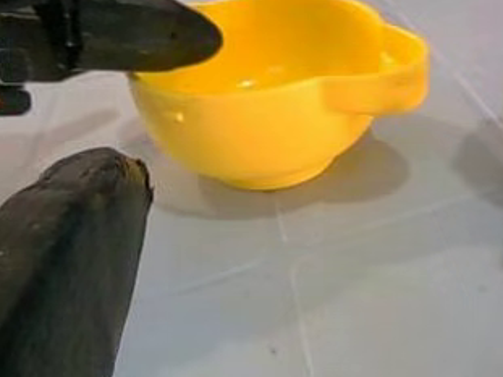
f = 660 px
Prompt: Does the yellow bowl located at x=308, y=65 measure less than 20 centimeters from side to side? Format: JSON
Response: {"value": true}

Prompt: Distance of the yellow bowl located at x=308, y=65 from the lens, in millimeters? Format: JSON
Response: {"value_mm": 312}

